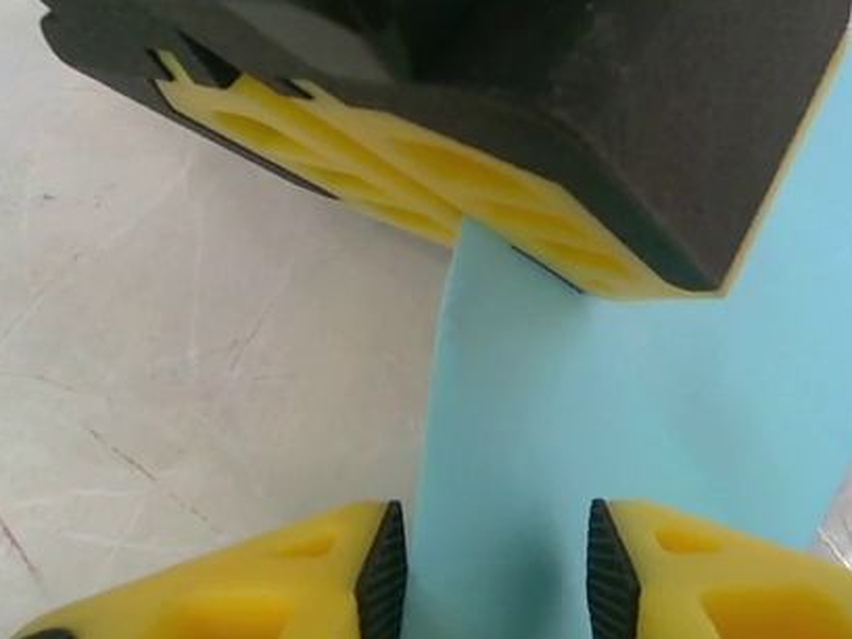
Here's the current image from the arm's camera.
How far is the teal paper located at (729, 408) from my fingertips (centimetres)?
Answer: 5 cm.
